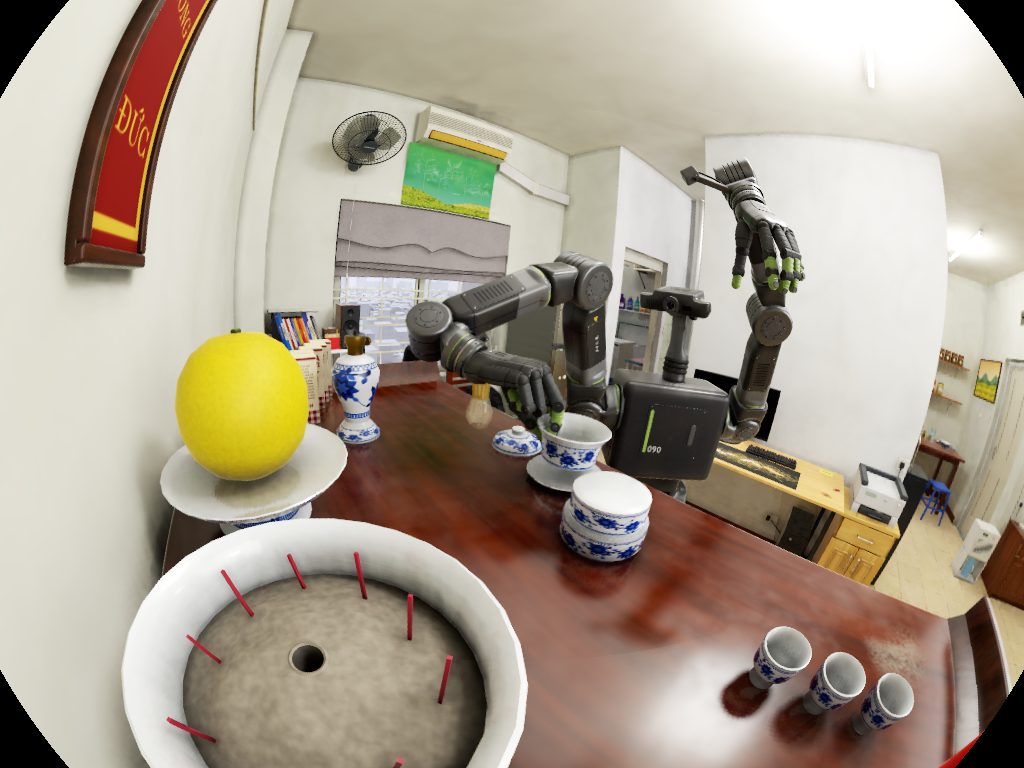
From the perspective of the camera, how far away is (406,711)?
88 mm

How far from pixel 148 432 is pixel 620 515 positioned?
0.555m

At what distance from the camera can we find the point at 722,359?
7.317 ft

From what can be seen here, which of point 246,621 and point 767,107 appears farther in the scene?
point 767,107

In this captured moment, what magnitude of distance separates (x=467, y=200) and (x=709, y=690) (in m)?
2.935

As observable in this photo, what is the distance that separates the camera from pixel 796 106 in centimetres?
114.9

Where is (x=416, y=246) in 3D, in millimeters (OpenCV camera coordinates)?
(-700, -1008, 2394)

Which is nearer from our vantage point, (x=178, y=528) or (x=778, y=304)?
(x=178, y=528)

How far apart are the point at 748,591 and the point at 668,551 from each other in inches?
4.15

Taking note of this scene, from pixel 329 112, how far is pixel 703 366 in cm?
321.5

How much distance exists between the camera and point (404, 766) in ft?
0.218

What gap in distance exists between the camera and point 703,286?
2.275m

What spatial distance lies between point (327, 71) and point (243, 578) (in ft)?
8.884

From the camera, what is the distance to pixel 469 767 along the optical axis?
6.4 cm

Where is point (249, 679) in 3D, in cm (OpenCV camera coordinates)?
(-10.3, 11.6, 7.5)

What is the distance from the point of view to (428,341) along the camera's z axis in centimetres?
48.0

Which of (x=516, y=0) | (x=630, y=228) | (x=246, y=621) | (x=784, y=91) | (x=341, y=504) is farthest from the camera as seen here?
(x=630, y=228)

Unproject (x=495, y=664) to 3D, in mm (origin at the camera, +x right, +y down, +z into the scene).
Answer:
(-6, 109, 107)

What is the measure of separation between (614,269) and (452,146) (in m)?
1.687

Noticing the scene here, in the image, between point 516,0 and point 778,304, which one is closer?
point 778,304

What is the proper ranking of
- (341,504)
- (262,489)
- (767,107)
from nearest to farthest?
1. (262,489)
2. (341,504)
3. (767,107)

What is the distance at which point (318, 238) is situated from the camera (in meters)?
1.928

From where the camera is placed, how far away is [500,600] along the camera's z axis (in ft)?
0.878
